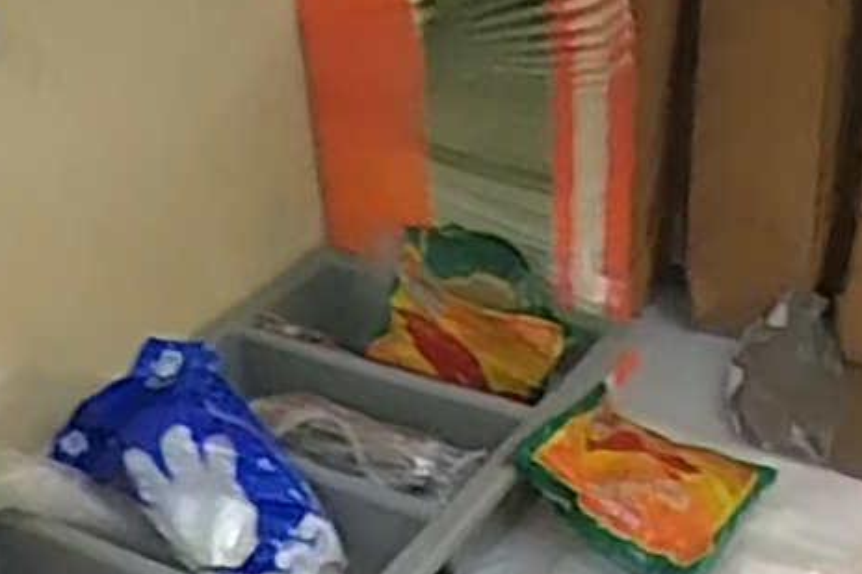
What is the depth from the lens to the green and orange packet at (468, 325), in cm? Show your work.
Edges: (393, 286), (571, 341)
Physical size across the view ~ 13.1 cm
Size in the image = sqrt((571 - 393)**2 + (341 - 286)**2) = 186 px
Focal length ~ 1280 px
Depth = focal length * physical size / size in the image = 1280 * 13.1 / 186 = 90.2 cm
